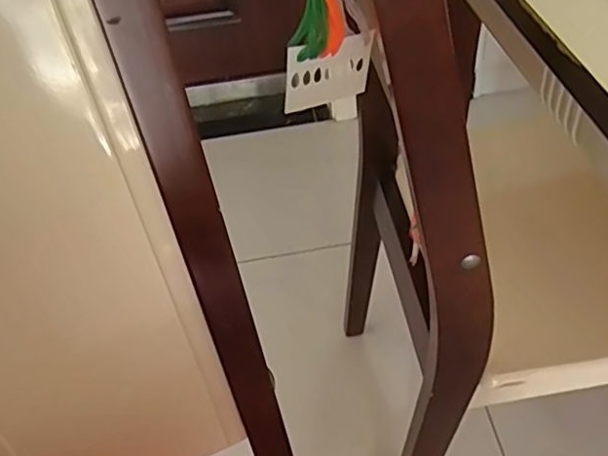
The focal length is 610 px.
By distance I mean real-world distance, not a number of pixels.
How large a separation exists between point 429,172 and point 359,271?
1.991ft

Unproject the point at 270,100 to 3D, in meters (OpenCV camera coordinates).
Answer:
(-0.093, -0.353, 1.699)

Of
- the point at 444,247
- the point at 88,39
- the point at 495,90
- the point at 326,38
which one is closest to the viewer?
the point at 88,39

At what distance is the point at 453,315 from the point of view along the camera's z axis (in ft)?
1.631

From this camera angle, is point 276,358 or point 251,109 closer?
point 276,358

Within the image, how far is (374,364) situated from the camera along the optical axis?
1.137 meters

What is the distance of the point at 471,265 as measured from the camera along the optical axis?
0.447 m

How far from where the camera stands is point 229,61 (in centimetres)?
162.3

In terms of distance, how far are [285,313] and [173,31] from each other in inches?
31.13

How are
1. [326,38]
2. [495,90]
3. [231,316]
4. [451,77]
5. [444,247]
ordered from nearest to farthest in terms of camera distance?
[451,77] → [231,316] → [444,247] → [326,38] → [495,90]

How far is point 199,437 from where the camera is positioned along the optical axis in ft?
1.319

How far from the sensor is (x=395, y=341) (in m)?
1.133

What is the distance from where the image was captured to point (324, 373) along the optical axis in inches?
44.52

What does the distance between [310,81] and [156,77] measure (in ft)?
0.883

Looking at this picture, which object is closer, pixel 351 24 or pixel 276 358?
pixel 351 24

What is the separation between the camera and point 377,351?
1.135 m

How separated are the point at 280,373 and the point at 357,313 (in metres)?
0.196

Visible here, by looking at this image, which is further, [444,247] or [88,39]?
[444,247]

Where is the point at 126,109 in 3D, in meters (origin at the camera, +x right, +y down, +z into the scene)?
(-0.079, -0.053, 0.277)

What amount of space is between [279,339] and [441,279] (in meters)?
0.689

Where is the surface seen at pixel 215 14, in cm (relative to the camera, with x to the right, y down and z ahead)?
(-21.8, -53.0, 152.3)

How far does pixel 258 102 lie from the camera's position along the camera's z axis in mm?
1692

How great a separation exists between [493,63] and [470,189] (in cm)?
133.3
